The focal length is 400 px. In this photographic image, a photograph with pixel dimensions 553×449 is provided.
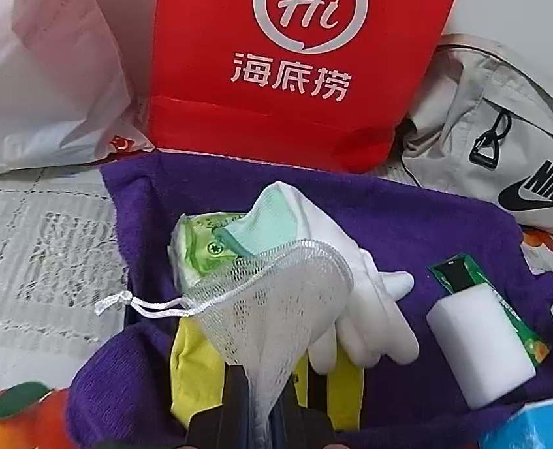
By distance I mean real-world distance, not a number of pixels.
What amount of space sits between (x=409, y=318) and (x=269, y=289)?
0.186m

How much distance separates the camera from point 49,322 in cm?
20.8

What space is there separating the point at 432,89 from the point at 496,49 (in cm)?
8.3

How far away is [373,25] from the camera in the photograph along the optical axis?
28.3 cm

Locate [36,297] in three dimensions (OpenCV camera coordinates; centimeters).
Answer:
(-15.0, 4.2, 21.7)

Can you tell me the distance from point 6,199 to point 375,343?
282 mm

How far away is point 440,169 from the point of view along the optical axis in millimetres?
393

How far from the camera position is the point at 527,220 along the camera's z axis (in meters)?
0.420

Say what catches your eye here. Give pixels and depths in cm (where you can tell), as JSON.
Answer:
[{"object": "red paper bag", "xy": [303, 12], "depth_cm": 27.4}, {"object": "green snack packet", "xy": [525, 336]}, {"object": "white mesh drawstring pouch", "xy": [273, 306]}, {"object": "yellow pouch", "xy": [195, 378], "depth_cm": 18.0}, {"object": "purple towel", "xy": [433, 228], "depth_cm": 35.1}, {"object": "green tissue pack", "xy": [208, 247], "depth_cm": 24.6}]

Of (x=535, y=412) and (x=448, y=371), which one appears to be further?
(x=448, y=371)

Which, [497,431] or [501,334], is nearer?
[497,431]

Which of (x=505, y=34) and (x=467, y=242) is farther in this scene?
(x=505, y=34)

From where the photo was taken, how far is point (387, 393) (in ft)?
0.754

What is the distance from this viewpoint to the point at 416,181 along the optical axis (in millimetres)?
421

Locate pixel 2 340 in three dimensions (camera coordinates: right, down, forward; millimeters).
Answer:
(-162, 64, 190)

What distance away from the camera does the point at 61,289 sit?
22.6 cm

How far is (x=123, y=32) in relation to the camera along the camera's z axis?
1.060 feet

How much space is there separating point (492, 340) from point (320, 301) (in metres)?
0.184
